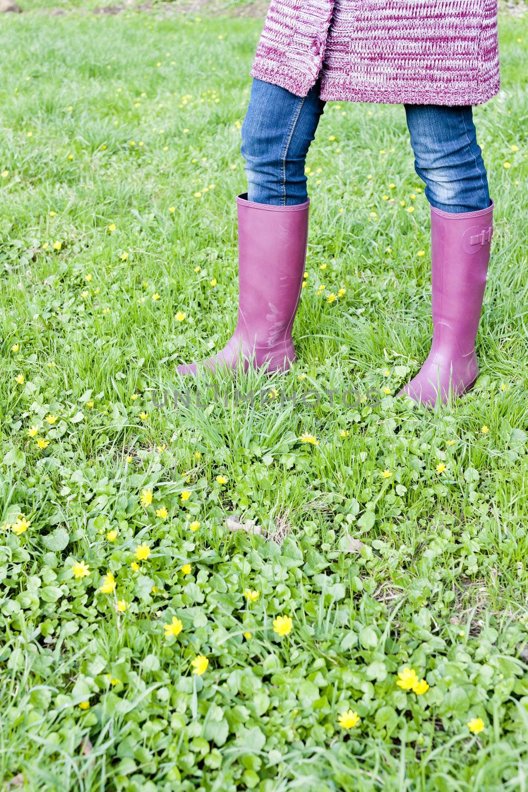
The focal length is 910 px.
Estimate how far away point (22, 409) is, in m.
1.868
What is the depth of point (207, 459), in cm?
172.2
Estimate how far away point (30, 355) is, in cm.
202.2
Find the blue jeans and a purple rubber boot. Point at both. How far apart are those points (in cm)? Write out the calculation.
Blue jeans: at (298, 126), depth ≈ 168.6 cm
Purple rubber boot: at (454, 303), depth ≈ 179.6 cm
Difference across the image ≈ 44.5 cm
Depth difference = 179.6 - 168.6 = 11.0 cm
Straight-line distance = √(difference across the image² + depth difference²) = √(44.5² + 11.0²) = 45.8 cm
